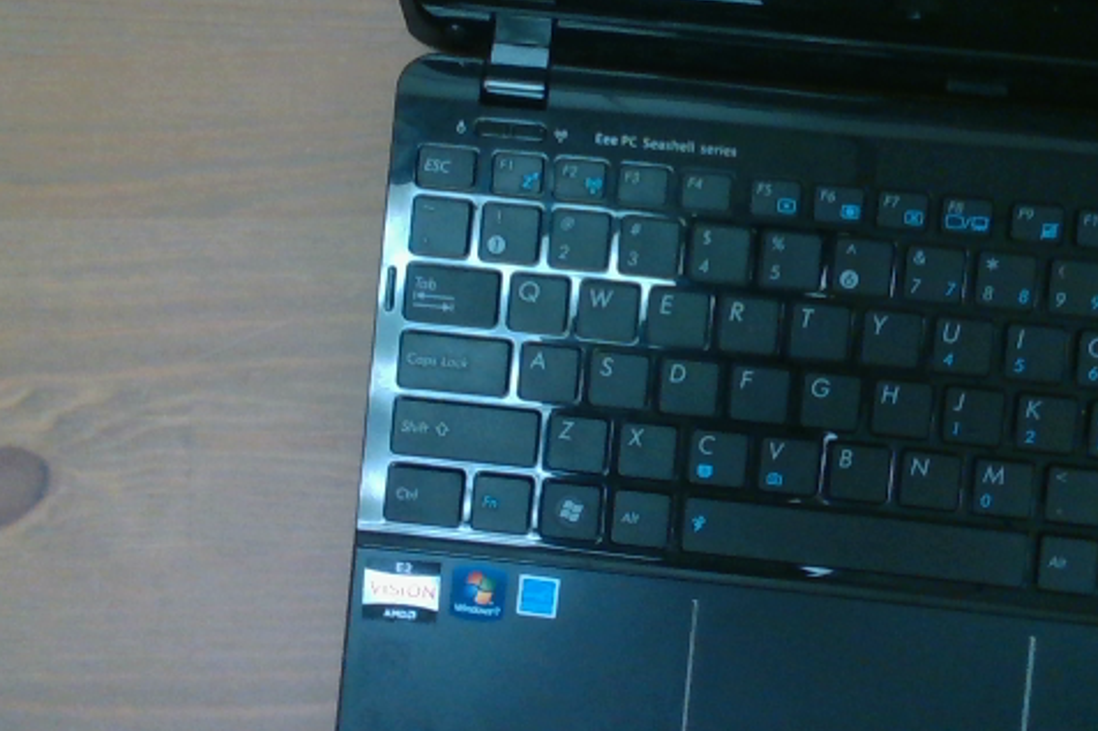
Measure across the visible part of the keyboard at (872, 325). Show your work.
True size ≈ 9.9 cm
Endpoints: (847, 580), (891, 132)
Apparent size = sqrt((891 - 847)^2 + (580 - 132)^2) = 450 px
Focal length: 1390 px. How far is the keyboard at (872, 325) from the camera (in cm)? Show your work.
Distance = focal length * true size / apparent size = 1390 * 9.9 / 450 = 30.6 cm
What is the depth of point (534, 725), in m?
0.300
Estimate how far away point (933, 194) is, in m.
0.314
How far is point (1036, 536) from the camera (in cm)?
30.4
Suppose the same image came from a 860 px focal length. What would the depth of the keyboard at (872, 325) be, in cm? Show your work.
Distance = focal length * true size / apparent size = 860 * 9.9 / 450 = 18.9 cm
